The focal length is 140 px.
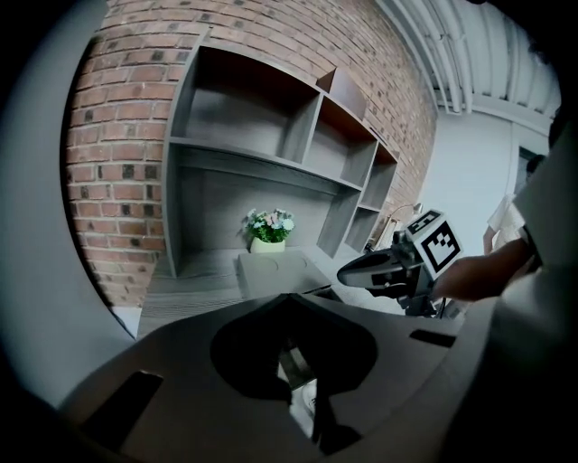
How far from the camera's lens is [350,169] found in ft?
1.758

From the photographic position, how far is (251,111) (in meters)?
0.321

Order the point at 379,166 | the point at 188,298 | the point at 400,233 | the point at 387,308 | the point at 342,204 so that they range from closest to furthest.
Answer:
the point at 400,233 < the point at 188,298 < the point at 387,308 < the point at 342,204 < the point at 379,166

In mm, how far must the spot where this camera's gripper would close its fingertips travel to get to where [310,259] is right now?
490

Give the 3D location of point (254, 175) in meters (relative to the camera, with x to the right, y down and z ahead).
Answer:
(-0.105, -0.165, 0.401)

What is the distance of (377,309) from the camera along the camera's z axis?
0.377 m

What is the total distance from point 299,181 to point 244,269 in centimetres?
35.2

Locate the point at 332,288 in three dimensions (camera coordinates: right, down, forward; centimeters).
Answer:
(15.8, 20.8, 44.6)

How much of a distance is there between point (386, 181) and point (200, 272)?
2.988 feet

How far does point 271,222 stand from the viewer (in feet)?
1.424

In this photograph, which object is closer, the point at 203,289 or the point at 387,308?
the point at 203,289

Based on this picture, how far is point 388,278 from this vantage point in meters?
0.155

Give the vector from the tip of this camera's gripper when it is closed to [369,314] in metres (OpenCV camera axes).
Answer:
(0.033, -0.011, -0.054)

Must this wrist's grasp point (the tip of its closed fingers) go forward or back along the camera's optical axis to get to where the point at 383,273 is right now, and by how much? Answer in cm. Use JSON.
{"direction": "forward", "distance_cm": 4.6}

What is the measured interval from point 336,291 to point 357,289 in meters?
0.099

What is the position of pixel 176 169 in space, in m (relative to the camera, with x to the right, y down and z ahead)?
(-0.271, -0.145, 0.262)

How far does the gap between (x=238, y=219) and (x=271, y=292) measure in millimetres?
276

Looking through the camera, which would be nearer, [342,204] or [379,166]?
[342,204]

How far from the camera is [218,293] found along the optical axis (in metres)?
0.310

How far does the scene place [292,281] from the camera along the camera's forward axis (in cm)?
35.9

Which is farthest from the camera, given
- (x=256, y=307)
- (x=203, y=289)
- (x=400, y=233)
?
(x=203, y=289)

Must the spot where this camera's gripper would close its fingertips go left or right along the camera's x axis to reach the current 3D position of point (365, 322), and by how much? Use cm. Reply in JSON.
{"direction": "right", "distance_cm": 2.6}

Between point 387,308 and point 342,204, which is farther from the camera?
point 342,204

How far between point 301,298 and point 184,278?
374 mm

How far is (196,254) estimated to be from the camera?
16.11 inches

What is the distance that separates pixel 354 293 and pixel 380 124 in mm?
881

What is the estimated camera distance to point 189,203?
0.358m
